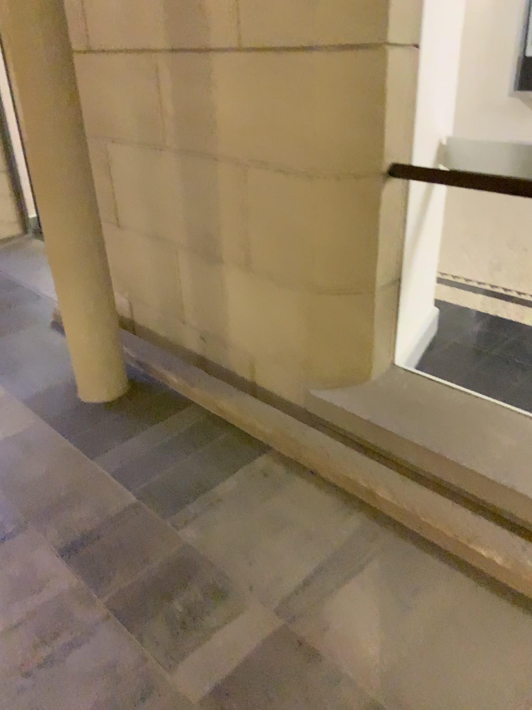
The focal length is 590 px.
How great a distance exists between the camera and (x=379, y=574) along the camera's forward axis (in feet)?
5.46

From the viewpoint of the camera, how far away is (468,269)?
3760 millimetres

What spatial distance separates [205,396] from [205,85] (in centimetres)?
119

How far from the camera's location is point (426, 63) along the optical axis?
196 cm

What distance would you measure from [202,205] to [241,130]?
0.40 metres

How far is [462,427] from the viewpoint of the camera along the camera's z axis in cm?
205

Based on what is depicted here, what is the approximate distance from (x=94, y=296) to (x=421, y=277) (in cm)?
130

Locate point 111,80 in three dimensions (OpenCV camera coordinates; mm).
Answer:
(-682, -1181, 2611)

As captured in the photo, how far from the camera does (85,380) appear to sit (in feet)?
8.18

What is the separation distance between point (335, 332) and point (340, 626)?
1058 mm

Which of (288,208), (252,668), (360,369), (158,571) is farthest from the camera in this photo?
(360,369)

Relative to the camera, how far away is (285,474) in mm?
2059

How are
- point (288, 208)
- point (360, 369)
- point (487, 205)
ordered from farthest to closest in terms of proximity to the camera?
point (487, 205) → point (360, 369) → point (288, 208)

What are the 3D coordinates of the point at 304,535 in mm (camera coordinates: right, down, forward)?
(122, 574, 1800)

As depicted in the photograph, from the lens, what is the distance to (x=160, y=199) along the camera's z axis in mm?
2648

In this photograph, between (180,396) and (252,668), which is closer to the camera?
(252,668)

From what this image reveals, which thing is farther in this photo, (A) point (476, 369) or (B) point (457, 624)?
(A) point (476, 369)

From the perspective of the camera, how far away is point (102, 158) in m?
2.94

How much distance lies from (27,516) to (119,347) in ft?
3.29

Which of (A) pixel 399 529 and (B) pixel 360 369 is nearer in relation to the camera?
(A) pixel 399 529

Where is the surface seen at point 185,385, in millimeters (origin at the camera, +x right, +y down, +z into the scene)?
(-335, 162, 2494)

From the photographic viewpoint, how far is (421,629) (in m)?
1.50

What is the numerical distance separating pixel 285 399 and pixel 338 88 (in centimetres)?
122
